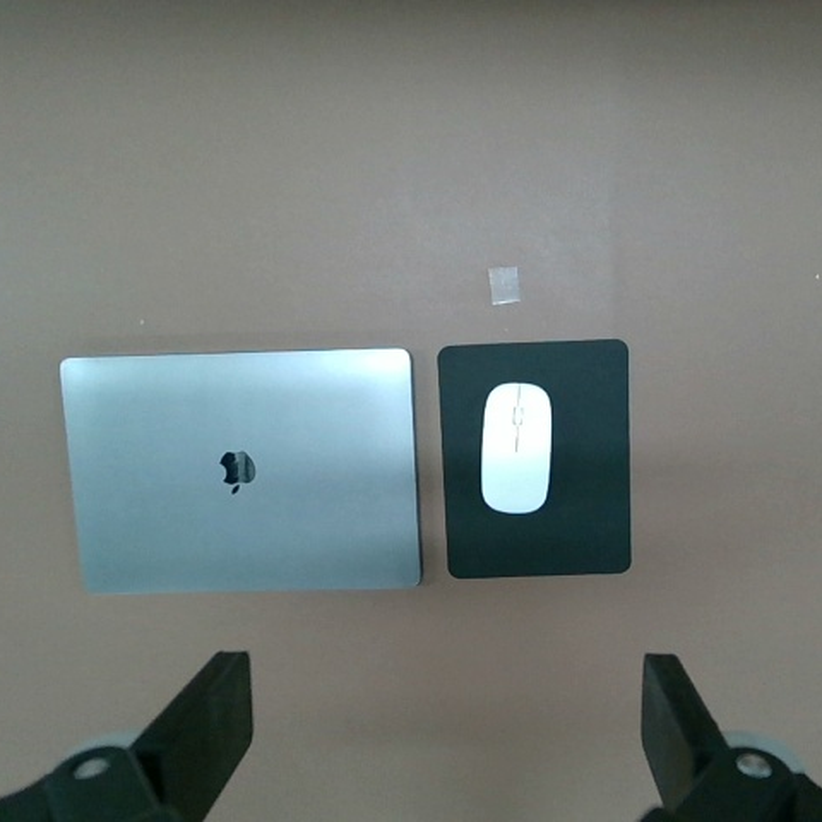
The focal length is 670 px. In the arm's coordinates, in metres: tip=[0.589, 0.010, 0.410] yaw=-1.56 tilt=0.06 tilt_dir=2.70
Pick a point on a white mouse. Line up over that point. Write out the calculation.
White mouse: pixel (516, 437)
Going straight down, the gripper lands at: (491, 420)
Gap right in the image ~ 0.022 m
Gap up in the image ~ -0.015 m
Image right, in the arm's axes = (cos(yaw), sin(yaw)) = (cos(-1.56), sin(-1.56)) = (0.011, -1.000)
Image up, in the arm's axes = (-sin(yaw), cos(yaw)) = (1.000, 0.011)
Move = gap right * image right + gap up * image up = 0.022 * (0.011, -1.000) + (-0.015) * (1.000, 0.011) = (-0.015, -0.022) m
New position = tip + move = (0.589, 0.010) + (-0.015, -0.022) = (0.574, -0.012) m
Length of the move = sqrt((-0.015)**2 + (-0.022)**2) = 0.027 m
Lined up already (within 0.02 m)? 0.027 >= 0.02, so no
